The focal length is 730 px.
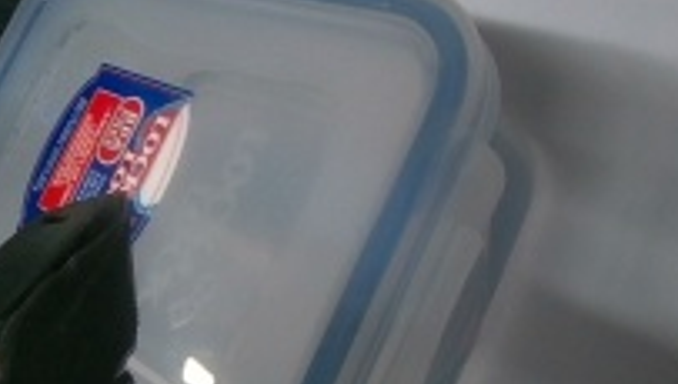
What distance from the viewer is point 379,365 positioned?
3.84 inches

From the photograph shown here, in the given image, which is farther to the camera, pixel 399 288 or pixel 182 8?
pixel 182 8

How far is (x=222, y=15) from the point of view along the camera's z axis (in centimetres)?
13.2

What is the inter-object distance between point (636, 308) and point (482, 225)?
1.25 inches

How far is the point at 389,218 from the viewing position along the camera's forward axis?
99 mm

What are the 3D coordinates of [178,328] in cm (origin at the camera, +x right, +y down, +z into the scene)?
(-2.5, 2.1, 11.1)

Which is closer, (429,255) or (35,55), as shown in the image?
(429,255)

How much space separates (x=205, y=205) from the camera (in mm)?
116

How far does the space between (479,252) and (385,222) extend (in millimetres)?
47

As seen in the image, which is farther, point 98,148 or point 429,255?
point 98,148

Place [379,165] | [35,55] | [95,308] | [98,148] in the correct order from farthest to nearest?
1. [35,55]
2. [98,148]
3. [379,165]
4. [95,308]

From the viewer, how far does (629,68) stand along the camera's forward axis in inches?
5.50

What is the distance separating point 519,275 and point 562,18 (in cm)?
5.5

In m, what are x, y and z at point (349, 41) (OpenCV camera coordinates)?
(0.002, -0.023, 0.114)

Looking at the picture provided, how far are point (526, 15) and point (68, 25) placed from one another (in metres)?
0.099

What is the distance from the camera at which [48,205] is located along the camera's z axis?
0.137 metres

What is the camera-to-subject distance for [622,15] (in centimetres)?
14.4

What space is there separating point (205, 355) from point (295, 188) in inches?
1.11

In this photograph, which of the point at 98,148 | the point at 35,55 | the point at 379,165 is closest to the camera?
the point at 379,165

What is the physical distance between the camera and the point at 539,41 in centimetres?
15.2

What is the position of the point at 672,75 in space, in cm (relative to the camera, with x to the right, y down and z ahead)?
(6.2, -2.2, 13.5)

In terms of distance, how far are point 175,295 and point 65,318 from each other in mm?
40

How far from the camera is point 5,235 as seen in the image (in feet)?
0.465
